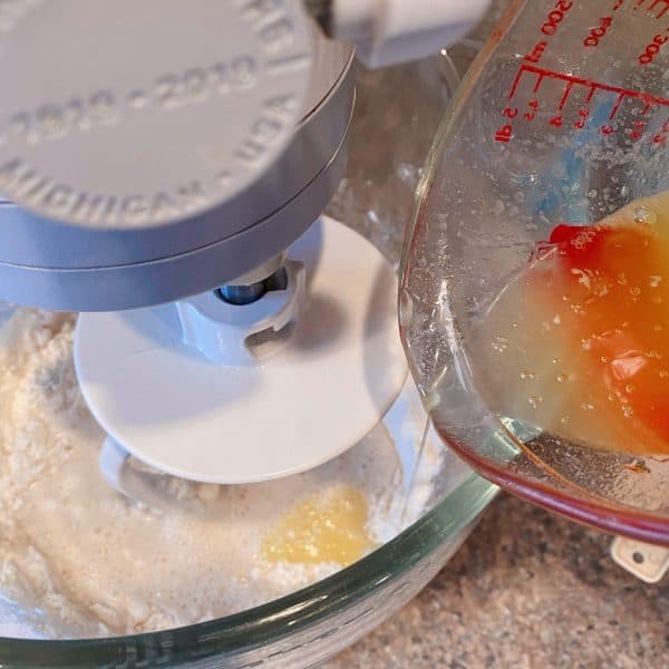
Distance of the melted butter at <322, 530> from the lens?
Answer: 41.1 centimetres
